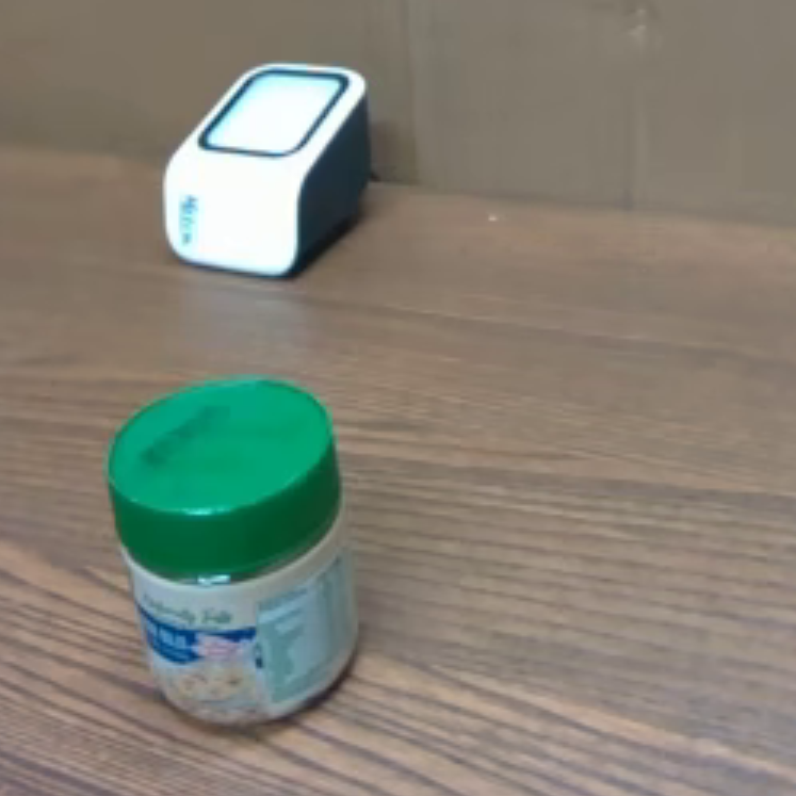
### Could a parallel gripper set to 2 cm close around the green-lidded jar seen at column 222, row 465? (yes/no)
no

